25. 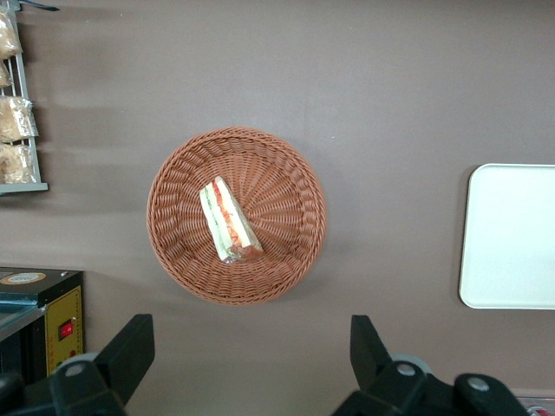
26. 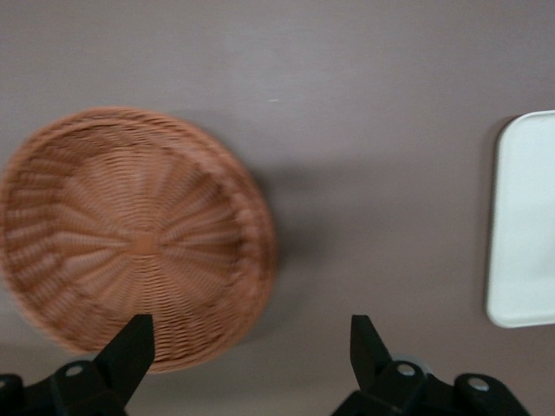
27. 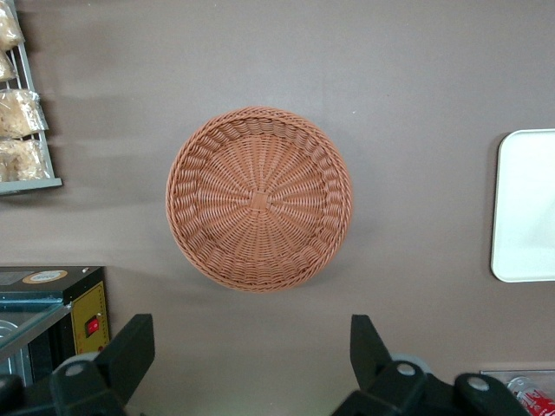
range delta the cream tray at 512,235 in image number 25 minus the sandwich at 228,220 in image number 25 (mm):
95
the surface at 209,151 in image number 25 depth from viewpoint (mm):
559
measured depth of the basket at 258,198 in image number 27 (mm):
566
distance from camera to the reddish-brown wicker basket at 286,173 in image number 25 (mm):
577
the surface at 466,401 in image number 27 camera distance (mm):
90
